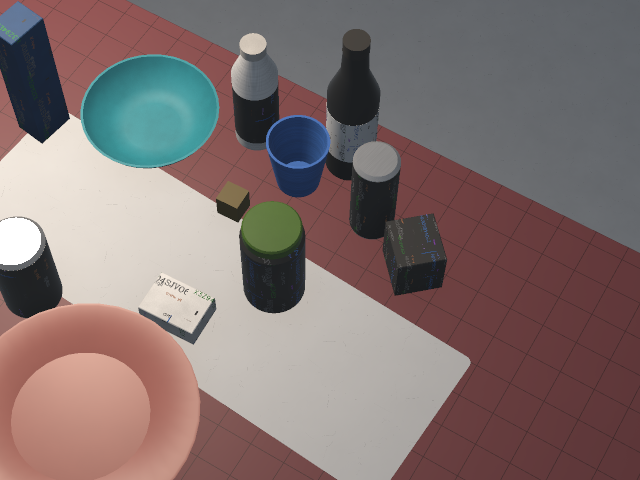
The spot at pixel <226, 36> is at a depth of 2.47 m.
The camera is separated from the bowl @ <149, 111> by 1.61 m.
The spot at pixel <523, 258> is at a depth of 1.52 m.
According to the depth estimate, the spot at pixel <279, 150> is 1.55 m from the camera.
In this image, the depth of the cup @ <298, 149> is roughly 1.56 m.
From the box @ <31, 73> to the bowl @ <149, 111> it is 0.18 m.
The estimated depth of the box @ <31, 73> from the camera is 1.49 m.
